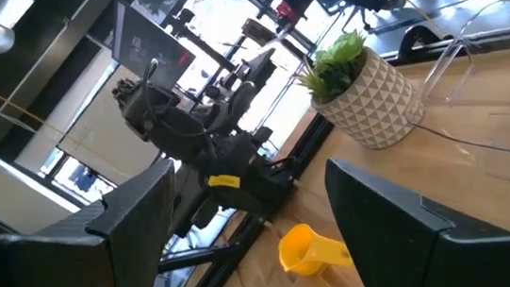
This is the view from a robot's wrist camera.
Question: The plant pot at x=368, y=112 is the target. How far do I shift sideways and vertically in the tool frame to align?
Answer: right by 208 mm, down by 100 mm

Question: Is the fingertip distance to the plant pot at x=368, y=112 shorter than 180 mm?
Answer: no

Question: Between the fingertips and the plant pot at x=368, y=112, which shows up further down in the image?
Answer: the fingertips

